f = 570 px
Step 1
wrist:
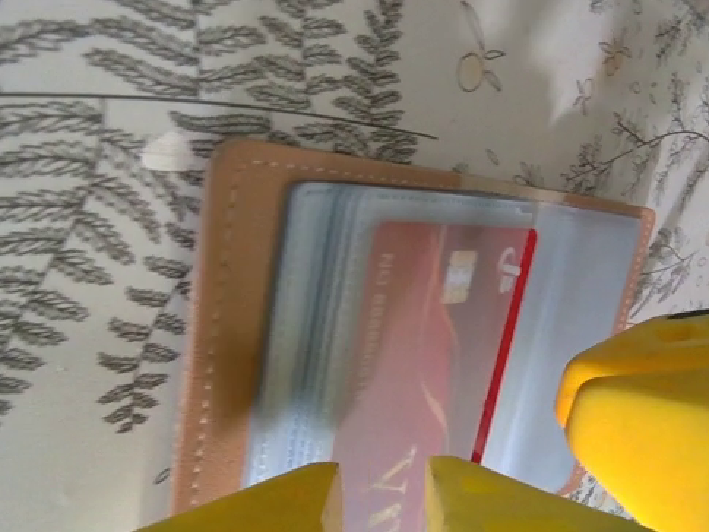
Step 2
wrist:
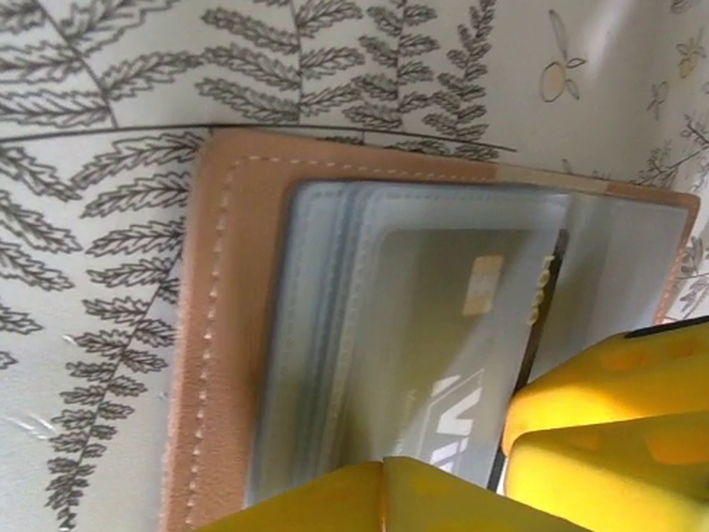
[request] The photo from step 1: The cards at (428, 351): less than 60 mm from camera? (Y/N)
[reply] N
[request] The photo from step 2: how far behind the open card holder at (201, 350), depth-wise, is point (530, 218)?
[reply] That's about 35 mm.
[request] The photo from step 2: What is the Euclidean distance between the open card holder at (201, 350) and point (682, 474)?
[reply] About 71 mm.
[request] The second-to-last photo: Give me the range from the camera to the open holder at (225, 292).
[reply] About 87 mm from the camera.
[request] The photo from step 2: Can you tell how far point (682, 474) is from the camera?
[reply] Around 80 mm.
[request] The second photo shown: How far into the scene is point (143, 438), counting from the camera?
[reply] 80 mm, roughly.
